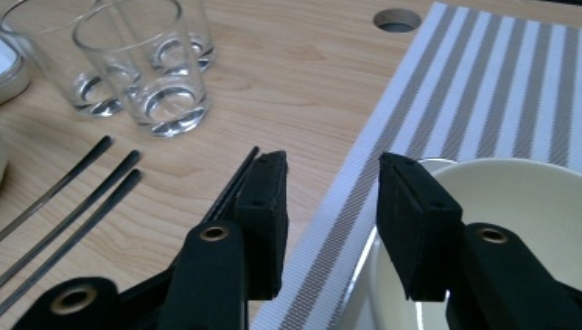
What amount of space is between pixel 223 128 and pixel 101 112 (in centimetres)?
11.7

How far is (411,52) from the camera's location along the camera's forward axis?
0.32m

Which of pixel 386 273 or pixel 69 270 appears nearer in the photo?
pixel 386 273

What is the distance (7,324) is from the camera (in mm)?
200

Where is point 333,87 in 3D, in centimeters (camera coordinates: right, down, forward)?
(3.8, -6.7, 29.6)

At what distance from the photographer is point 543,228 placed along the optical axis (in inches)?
6.13

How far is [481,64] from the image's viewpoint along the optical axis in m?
0.29

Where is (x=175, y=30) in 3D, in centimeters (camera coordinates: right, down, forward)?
(-7.6, -8.9, 22.7)

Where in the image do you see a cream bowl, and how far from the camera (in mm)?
(537, 223), 156 mm

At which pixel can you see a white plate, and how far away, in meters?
[358,310], 0.180 meters

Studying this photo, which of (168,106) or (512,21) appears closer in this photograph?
(168,106)

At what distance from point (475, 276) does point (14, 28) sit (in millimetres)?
342

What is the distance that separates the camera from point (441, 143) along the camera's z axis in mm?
244

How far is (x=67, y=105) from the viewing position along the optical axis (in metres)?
0.32

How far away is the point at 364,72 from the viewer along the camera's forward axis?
12.00 inches

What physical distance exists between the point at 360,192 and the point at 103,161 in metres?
0.20

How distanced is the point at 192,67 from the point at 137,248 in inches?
5.24

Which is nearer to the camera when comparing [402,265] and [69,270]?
[402,265]

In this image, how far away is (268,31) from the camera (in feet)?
1.19
